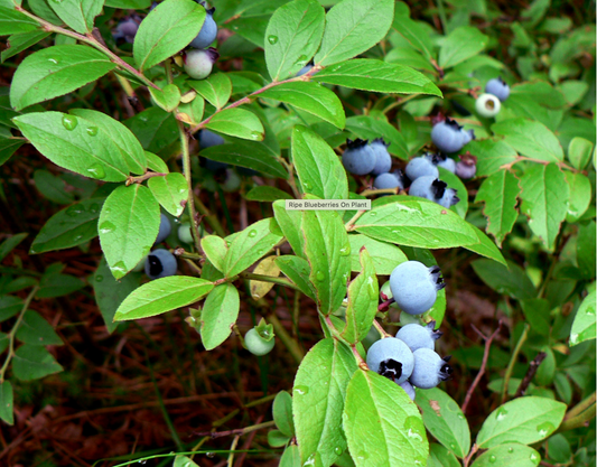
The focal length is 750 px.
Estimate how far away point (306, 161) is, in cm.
14.0
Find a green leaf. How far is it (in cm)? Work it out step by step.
Pixel: (323, 395)
Edges: (322, 463), (328, 338)
Size in the image = sqrt((328 - 322)^2 + (463 - 338)^2) = 125 px
Real size: about 1.9 cm
Distance = focal length * real size / size in the image = 750 * 1.9 / 125 = 11.4 cm
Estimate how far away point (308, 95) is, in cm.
13.9
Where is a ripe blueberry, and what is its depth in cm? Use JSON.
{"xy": [416, 286], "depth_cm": 12.9}
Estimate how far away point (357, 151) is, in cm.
16.6
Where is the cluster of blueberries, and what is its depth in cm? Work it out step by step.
Pixel: (411, 337)
Edges: (410, 398), (416, 261)
Size in the image = sqrt((416 - 410)^2 + (398 - 261)^2) = 137 px
Real size: about 2.4 cm
Distance = focal length * real size / size in the image = 750 * 2.4 / 137 = 13.1 cm
